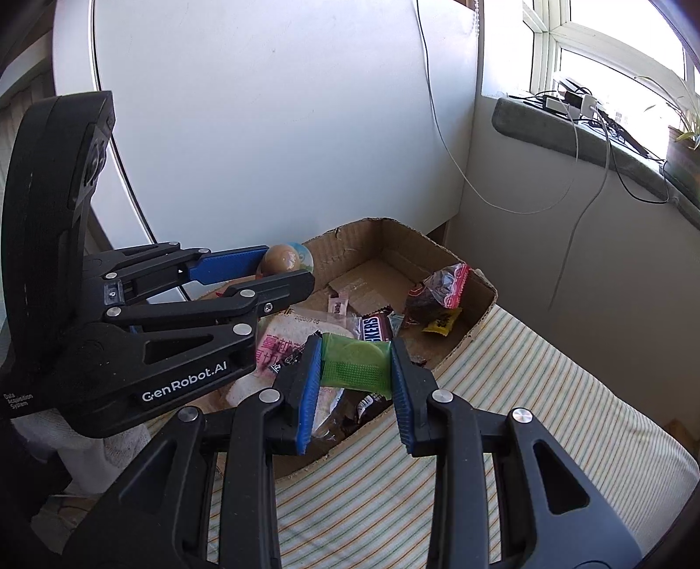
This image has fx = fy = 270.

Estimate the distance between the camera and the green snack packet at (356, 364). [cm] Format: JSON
{"answer_cm": 10.9}
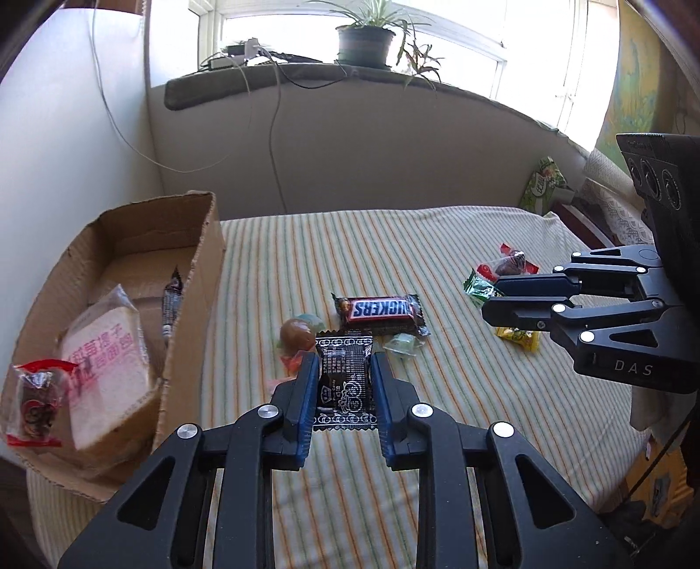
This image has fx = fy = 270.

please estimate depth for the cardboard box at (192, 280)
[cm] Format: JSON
{"answer_cm": 14.9}
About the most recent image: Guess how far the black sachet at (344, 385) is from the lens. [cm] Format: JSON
{"answer_cm": 11.3}
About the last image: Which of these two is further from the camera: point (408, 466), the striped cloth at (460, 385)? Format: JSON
{"answer": "striped cloth at (460, 385)"}
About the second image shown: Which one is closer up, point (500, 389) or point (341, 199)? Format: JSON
{"answer": "point (500, 389)"}
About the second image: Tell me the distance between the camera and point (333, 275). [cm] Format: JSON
{"answer_cm": 24.9}
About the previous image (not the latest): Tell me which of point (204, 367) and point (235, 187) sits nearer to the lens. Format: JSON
{"answer": "point (204, 367)"}
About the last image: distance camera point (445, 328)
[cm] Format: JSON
{"answer_cm": 21.9}
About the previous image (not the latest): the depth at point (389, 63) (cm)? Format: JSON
{"answer_cm": 27.0}
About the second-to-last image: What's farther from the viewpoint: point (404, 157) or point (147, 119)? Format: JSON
{"answer": "point (404, 157)"}
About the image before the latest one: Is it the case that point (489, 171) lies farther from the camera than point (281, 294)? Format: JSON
{"answer": true}
